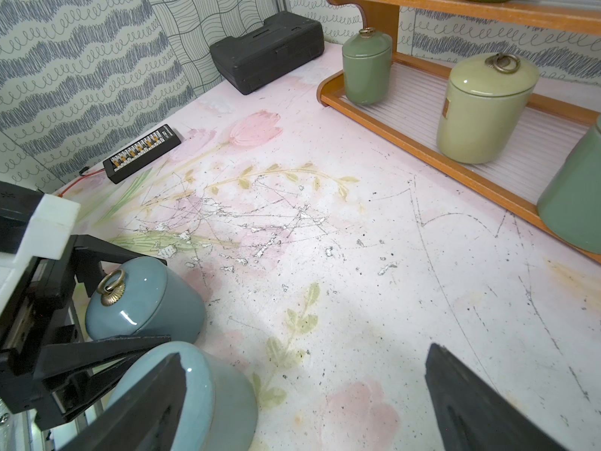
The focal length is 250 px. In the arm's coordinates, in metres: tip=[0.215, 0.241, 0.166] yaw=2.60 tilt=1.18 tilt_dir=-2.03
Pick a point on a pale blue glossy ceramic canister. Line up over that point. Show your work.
Pale blue glossy ceramic canister: pixel (158, 306)
Going straight down, the gripper lands at: (337, 413)
Error right in the image ≈ -0.142 m
Error up in the image ≈ 0.064 m
Image right, in the arm's axes = (cos(yaw), sin(yaw)) = (cos(2.60), sin(2.60)) = (-0.857, 0.516)
Image up, in the arm's axes = (-sin(yaw), cos(yaw)) = (-0.516, -0.857)
Move = error right × image right + error up × image up = -0.142 × (-0.857, 0.516) + 0.064 × (-0.516, -0.857) = (0.089, -0.128) m
Target = tip + move = (0.215, 0.241) + (0.089, -0.128) = (0.304, 0.113) m
Length of the move = √(0.089² + (-0.128)²) = 0.156 m
Lined up already (within 0.02 m)? 0.156 ≥ 0.02, so no
